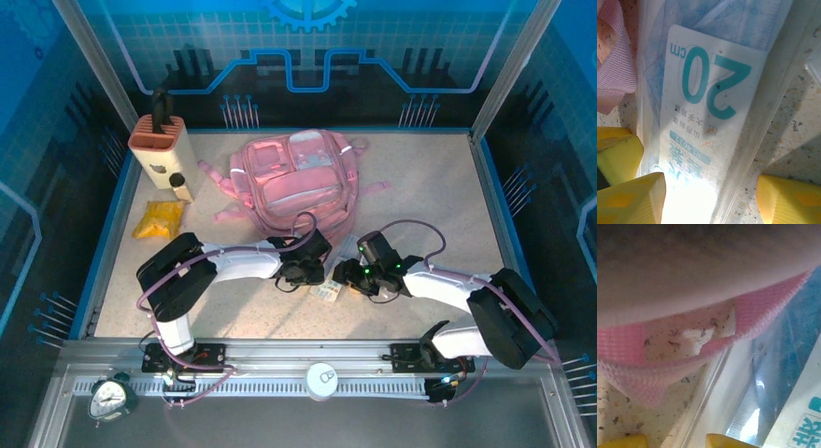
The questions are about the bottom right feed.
[INFO] end-effector offset to the ruler packet at pixel 813,392: 5.7 cm to the right / 0.8 cm up / 2.2 cm forward.
